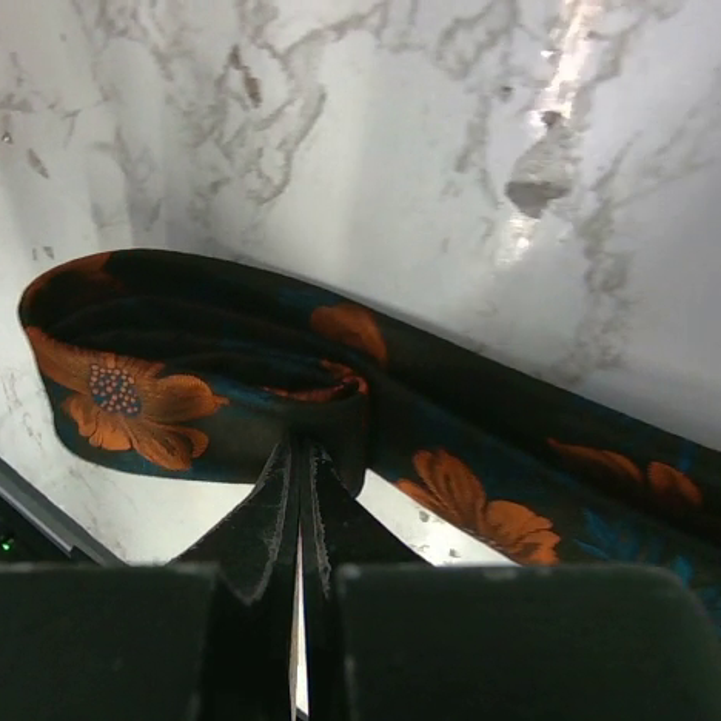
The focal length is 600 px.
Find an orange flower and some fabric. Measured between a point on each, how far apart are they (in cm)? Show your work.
Orange flower: at (452, 492), depth ≈ 13.0 cm
Fabric: at (181, 361), depth ≈ 14.3 cm
Gap in the image plane ≈ 6.8 cm
Depth gap = 14.3 − 13.0 = 1.3 cm
Distance = √(gap in the image plane² + depth gap²) = √(6.8² + 1.3²) = 6.9 cm
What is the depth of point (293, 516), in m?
0.097
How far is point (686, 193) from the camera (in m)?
0.092
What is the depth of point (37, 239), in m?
0.221
